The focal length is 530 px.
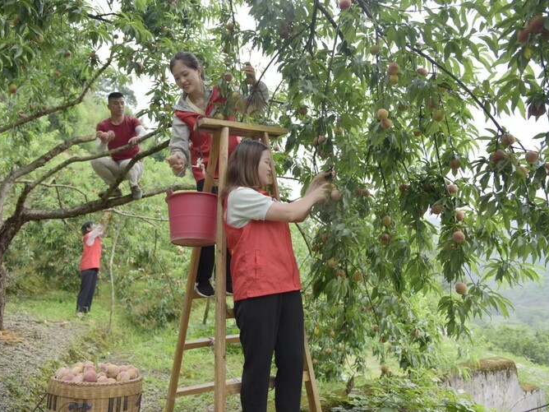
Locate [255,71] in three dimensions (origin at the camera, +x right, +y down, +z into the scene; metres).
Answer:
(-0.09, -0.62, 2.49)

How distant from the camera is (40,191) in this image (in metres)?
7.82

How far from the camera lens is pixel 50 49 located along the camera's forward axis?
2.87m

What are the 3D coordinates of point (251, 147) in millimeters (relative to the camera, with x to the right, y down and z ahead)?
(-90, -232, 2123)

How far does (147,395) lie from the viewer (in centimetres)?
422

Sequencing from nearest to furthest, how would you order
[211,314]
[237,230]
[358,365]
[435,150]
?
1. [237,230]
2. [435,150]
3. [358,365]
4. [211,314]

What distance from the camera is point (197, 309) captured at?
363 inches

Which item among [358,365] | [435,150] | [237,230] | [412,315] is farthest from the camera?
[358,365]

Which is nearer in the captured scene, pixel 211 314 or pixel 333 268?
pixel 333 268

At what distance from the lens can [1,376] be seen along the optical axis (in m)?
3.60

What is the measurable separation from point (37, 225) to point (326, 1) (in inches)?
250

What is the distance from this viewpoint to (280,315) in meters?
2.04

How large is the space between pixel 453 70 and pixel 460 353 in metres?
2.73

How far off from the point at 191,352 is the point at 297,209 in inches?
194

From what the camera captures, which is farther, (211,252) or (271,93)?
(271,93)

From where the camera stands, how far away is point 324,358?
3.91m

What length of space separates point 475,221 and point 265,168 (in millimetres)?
970

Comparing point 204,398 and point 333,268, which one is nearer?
point 333,268

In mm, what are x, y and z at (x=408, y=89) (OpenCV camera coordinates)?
(502, -436, 1997)

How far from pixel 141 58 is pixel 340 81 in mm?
2086

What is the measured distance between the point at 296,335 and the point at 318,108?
3.36ft

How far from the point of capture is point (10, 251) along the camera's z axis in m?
7.92

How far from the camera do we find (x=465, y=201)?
2.31 meters
